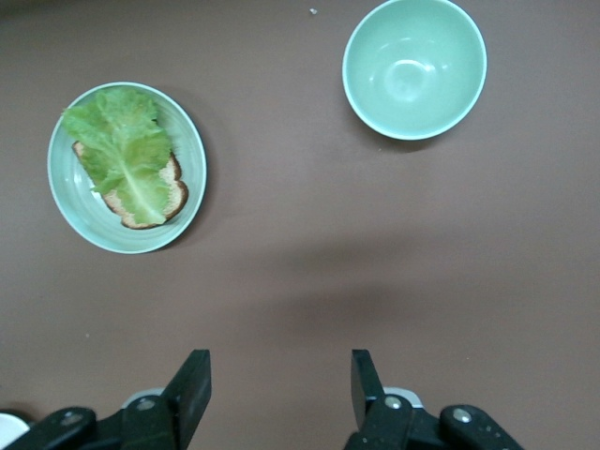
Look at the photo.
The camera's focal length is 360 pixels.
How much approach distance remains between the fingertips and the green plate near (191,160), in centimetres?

28.2 centimetres.

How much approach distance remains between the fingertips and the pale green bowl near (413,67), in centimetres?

23.9 centimetres.

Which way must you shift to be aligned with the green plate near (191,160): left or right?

Left.

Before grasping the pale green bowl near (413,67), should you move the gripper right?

Yep.

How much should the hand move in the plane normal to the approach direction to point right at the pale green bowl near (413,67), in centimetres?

12.8 centimetres right; 21.4 centimetres up.

